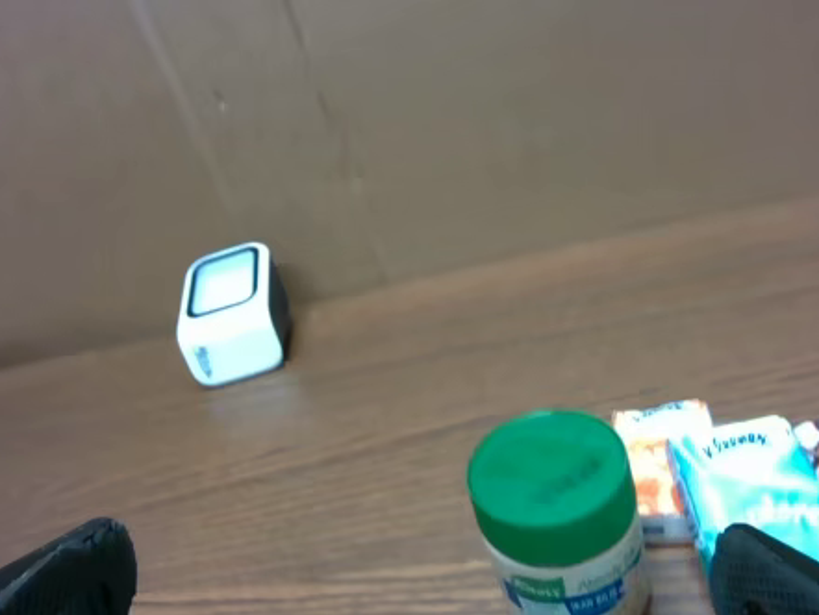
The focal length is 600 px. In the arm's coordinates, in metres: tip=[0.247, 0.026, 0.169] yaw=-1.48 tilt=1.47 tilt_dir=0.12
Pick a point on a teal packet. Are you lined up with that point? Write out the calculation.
Teal packet: at (747, 480)
Going straight down, the gripper lands: below the picture
Error right in the picture: about 0.099 m
Error up in the picture: about 0.119 m
Picture right, in the arm's axes = (cos(yaw), sin(yaw)) = (cos(-1.48), sin(-1.48)) = (0.091, -0.996)
Picture up, in the arm's axes = (-sin(yaw), cos(yaw)) = (0.996, 0.091)
Move = error right * picture right + error up * picture up = 0.099 * (0.091, -0.996) + 0.119 * (0.996, 0.091) = (0.128, -0.088) m
New position = tip + move = (0.247, 0.026) + (0.128, -0.088) = (0.375, -0.062) m
Length of the move = sqrt(0.128^2 + (-0.088)^2) = 0.155 m
Lined up (within 0.02 m)? 0.155 >= 0.02, so no
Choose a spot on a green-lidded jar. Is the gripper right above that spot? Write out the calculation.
Green-lidded jar: at (553, 493)
Going straight down, the gripper lands: below the picture
Error right in the picture: about 0.020 m
Error up in the picture: about 0.101 m
Picture right, in the arm's axes = (cos(yaw), sin(yaw)) = (cos(-1.48), sin(-1.48)) = (0.091, -0.996)
Picture up, in the arm's axes = (-sin(yaw), cos(yaw)) = (0.996, 0.091)
Move = error right * picture right + error up * picture up = 0.020 * (0.091, -0.996) + 0.101 * (0.996, 0.091) = (0.102, -0.011) m
New position = tip + move = (0.247, 0.026) + (0.102, -0.011) = (0.349, 0.015) m
Length of the move = sqrt(0.102^2 + (-0.011)^2) = 0.103 m
Lined up (within 0.02 m)? 0.103 >= 0.02, so no
